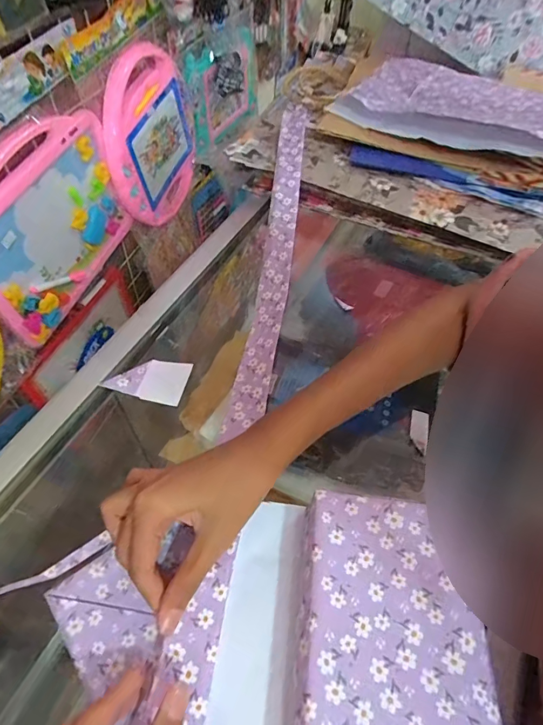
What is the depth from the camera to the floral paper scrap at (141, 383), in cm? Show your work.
Opposite edges: (103, 382), (181, 398)
True span across the line of sight ≈ 7.1 cm
Span in pixels = √((181 - 103)² + (398 - 382)²) = 80 px
Focal length ≈ 420 px
Distance from the camera = focal length · true span / span in pixels = 420 · 7.1 / 80 = 37.3 cm
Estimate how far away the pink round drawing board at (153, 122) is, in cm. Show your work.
Opposite edges: (132, 44), (165, 224)
True span across the line of sight ≈ 32.8 cm
Span in pixels = √((165 - 132)² + (224 - 44)²) = 183 px
Distance from the camera = focal length · true span / span in pixels = 420 · 32.8 / 183 = 75.3 cm
